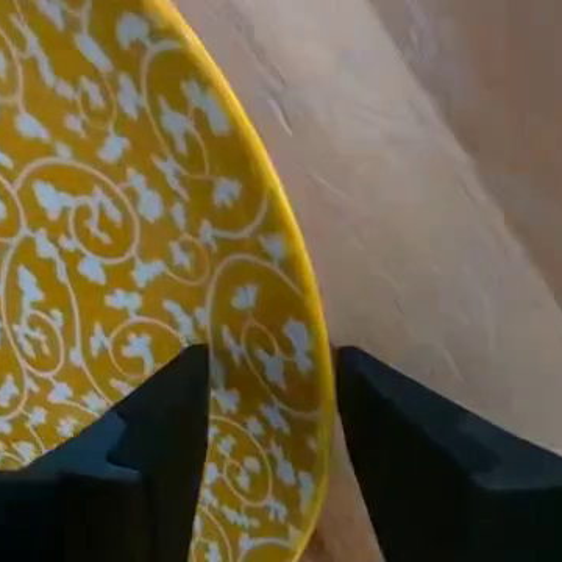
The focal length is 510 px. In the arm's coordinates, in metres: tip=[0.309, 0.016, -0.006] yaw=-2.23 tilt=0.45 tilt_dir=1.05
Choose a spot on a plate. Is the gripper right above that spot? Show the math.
Plate: at (11, 233)
Where the gripper would land: (279, 369)
Gap right in the picture ≈ -0.067 m
Gap up in the picture ≈ 0.023 m
Picture right, in the arm's axes = (cos(yaw), sin(yaw)) = (cos(-2.23), sin(-2.23)) = (-0.612, -0.790)
Picture up, in the arm's axes = (-sin(yaw), cos(yaw)) = (0.790, -0.612)
Move = gap right · picture right + gap up · picture up = -0.067 · (-0.612, -0.790) + 0.023 · (0.790, -0.612) = (0.059, 0.039) m
Goal = tip + move = (0.309, 0.016) + (0.059, 0.039) = (0.368, 0.055) m
Length of the move = √(0.059² + 0.039²) = 0.071 m
Lined up (within 0.02 m)? 0.071 ≥ 0.02, so no
